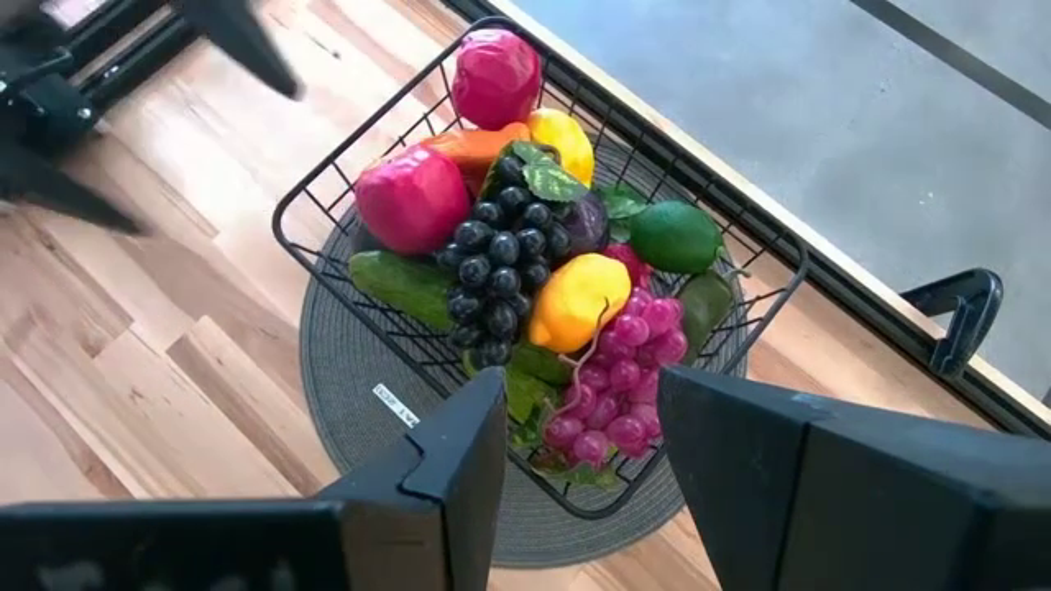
To get the lemon located at x=573, y=296 to the round grey disc located at x=350, y=417, which way does it have to go in the frame: down or up?
down

In the wrist camera image, does the round grey disc located at x=350, y=417 need to be moved right or left to be at the green fruit located at x=677, y=238?
right

Look at the lemon located at x=573, y=296: is the cucumber located at x=403, y=283 to its left or its right in the photo?
left

Is the lemon located at x=573, y=296 over 3 cm across? (yes/no)
Yes

As the frame is displayed, does the cucumber located at x=403, y=283 sit down or up from the round grey disc located at x=350, y=417?
up

